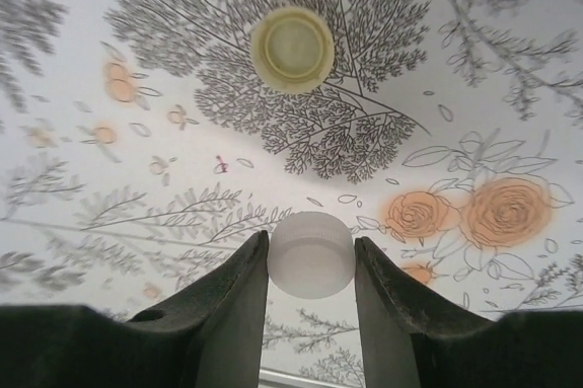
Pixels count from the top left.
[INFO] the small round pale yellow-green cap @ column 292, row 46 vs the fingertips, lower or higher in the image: higher
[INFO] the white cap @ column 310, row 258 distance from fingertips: 1.3 centimetres
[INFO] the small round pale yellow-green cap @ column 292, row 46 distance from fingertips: 7.5 centimetres
